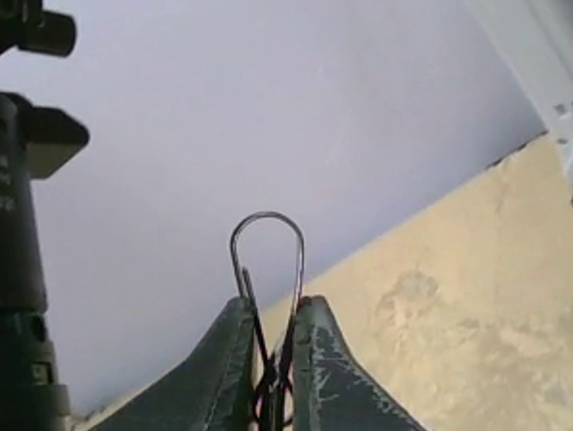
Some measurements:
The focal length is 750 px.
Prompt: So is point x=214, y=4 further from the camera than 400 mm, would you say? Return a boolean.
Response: true

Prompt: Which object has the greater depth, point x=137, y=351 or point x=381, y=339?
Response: point x=137, y=351

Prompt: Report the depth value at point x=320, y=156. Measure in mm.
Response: 787

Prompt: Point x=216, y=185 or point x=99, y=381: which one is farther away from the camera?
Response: point x=99, y=381

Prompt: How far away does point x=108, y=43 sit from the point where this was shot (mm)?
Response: 709

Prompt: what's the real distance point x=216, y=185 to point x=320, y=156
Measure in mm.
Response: 117

